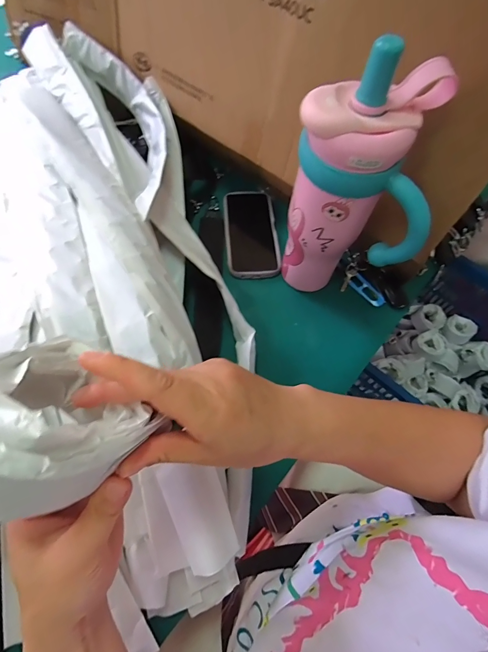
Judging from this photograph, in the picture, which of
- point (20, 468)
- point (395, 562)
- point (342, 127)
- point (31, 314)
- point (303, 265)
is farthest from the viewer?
point (303, 265)

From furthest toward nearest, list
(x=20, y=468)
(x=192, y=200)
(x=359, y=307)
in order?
(x=192, y=200)
(x=359, y=307)
(x=20, y=468)

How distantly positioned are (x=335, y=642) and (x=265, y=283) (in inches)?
15.98

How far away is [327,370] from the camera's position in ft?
1.561

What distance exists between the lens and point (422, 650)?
0.177 meters

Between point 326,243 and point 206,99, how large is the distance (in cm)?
28.9

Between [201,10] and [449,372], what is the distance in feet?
3.582

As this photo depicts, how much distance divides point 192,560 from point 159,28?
26.03 inches

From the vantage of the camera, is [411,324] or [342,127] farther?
[411,324]

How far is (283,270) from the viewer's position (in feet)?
1.686

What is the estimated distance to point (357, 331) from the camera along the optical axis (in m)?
0.496

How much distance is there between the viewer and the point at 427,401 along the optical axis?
1084 millimetres

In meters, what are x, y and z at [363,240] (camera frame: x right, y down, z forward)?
(0.188, -0.135, 0.536)

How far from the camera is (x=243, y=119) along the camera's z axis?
47.4cm

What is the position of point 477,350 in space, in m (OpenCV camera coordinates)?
(0.705, 0.074, 1.026)

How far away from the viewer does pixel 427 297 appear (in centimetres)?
110.9

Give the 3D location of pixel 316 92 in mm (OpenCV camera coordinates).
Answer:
(64, -205, 298)

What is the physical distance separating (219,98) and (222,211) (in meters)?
0.157

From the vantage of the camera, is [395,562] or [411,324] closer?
[395,562]

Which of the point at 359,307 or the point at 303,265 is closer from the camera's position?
the point at 303,265

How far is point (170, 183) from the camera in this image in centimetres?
50.9

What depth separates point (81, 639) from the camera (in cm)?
21.0

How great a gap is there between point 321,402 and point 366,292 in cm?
32.4
